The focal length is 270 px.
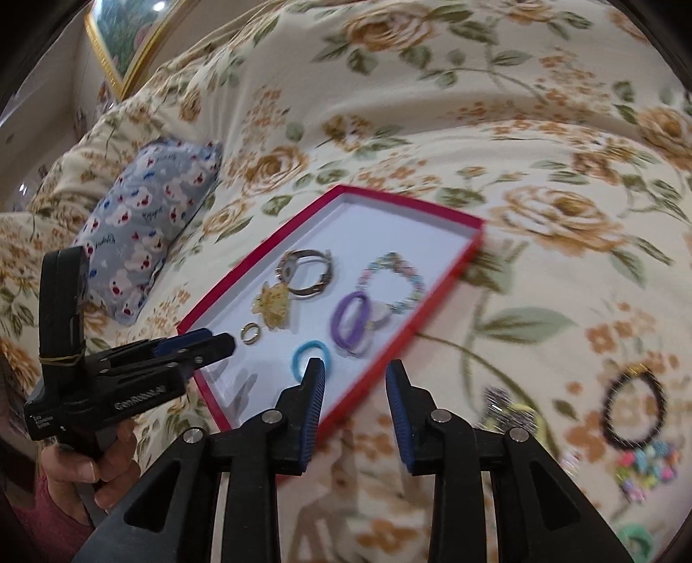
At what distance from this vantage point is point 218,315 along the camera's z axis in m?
0.293

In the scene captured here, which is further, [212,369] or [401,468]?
[212,369]

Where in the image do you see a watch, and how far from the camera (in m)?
(308, 273), 0.290 m

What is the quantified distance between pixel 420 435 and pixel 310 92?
0.576 m

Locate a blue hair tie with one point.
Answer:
[310,356]

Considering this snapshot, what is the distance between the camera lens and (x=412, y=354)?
193 mm

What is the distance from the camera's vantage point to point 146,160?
0.497 m

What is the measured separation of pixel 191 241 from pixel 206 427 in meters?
0.499

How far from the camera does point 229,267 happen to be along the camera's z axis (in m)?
0.365

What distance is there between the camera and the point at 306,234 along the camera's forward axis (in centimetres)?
34.1

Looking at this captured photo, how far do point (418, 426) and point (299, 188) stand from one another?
18.73 inches

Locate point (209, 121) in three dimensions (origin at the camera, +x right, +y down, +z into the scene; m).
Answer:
(-0.409, -0.504, 0.561)

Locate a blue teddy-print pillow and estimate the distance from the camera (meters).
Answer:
[152, 217], 0.496 meters

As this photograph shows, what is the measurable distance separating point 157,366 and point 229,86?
682mm

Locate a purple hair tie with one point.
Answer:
(351, 323)

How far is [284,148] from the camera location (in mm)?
500

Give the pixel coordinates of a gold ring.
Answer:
(250,334)

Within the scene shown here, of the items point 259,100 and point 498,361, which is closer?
point 498,361

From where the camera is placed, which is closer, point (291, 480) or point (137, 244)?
point (291, 480)

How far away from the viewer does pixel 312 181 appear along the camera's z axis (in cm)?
45.8

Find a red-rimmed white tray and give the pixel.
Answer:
[437, 282]

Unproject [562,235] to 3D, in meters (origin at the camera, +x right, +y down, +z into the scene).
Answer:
(0.204, -0.060, 0.193)

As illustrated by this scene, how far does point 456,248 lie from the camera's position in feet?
0.796
